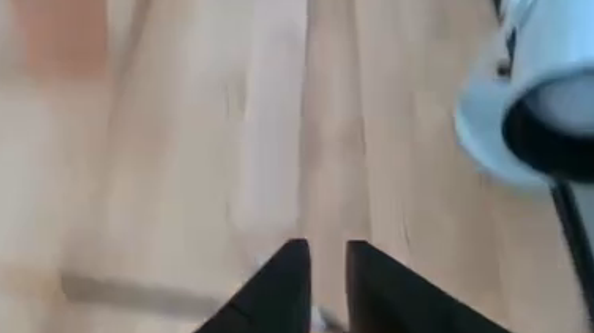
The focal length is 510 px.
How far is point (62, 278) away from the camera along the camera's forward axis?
27.8 centimetres

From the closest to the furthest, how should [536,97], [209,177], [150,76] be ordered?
[536,97], [209,177], [150,76]

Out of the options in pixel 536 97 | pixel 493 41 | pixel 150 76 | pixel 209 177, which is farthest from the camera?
pixel 493 41

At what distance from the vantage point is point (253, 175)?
0.344m

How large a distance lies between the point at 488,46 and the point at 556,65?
0.728ft

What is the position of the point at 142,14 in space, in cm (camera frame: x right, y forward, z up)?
(-12.4, 40.8, 12.1)

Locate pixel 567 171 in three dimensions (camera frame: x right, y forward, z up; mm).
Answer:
(175, 334, -3)

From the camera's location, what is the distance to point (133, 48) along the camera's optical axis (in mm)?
385

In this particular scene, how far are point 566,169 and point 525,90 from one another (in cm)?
8.1

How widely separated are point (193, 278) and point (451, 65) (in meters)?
0.295

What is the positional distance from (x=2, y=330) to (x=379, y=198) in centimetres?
24.0

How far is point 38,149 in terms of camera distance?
0.320 meters

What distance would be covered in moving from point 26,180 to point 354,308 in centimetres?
27.5

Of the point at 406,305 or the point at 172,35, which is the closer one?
the point at 406,305

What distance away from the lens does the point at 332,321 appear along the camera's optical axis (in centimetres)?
29.8

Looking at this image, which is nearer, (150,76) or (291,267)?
(291,267)

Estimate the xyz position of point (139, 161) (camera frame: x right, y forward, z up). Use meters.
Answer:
(-0.103, 0.331, 0.003)

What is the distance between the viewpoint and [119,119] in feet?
1.136

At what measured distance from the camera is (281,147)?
1.188ft

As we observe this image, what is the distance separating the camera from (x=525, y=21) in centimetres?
33.0

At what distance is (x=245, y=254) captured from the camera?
31.0 centimetres

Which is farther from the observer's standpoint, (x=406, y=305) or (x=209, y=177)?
(x=209, y=177)

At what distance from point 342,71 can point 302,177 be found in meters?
0.113
